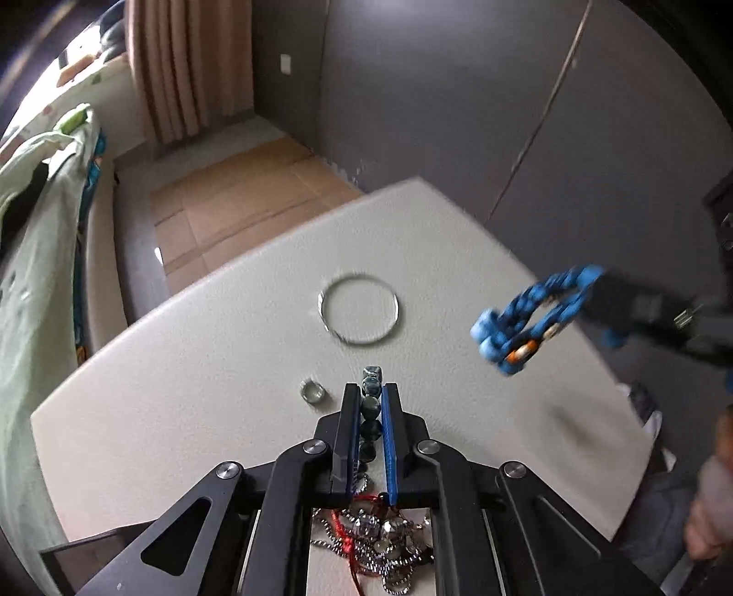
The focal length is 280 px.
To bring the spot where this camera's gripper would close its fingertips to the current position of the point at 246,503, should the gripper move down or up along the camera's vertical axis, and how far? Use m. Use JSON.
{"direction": "down", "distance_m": 0.017}

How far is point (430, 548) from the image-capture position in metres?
0.111

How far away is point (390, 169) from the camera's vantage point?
75.1 cm

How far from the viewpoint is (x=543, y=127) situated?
355 millimetres

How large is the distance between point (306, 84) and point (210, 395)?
1.125 meters

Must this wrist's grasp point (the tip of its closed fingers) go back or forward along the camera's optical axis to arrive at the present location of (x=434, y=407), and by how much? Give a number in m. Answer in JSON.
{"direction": "forward", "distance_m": 0.027}

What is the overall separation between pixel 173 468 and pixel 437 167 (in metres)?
0.738

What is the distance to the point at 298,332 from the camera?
0.551ft

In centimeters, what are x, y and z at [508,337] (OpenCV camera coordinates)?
(5.8, 0.8, 10.7)

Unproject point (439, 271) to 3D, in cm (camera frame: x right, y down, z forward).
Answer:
(5.2, -3.5, 20.3)

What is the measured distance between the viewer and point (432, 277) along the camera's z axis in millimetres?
200

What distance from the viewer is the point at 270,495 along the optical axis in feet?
0.185

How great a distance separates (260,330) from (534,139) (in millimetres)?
559

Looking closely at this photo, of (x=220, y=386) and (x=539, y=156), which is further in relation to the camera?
(x=539, y=156)

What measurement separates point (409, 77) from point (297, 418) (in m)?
0.740

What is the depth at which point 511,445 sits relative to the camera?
0.491ft

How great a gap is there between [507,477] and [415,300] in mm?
139

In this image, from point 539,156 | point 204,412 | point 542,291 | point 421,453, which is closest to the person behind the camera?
point 421,453

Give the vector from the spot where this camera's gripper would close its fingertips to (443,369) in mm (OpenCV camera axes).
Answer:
(47, -3, 38)

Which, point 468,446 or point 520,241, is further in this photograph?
point 520,241

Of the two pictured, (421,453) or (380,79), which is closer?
(421,453)

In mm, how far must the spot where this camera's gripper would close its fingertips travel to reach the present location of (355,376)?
31

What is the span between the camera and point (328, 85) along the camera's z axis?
2.293 ft

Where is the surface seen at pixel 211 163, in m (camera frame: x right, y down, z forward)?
(-0.672, -0.663, 0.935)

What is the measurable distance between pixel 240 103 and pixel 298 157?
0.606m

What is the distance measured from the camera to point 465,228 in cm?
22.8

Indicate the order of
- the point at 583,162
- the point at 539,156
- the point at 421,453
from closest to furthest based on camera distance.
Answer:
the point at 421,453 < the point at 583,162 < the point at 539,156
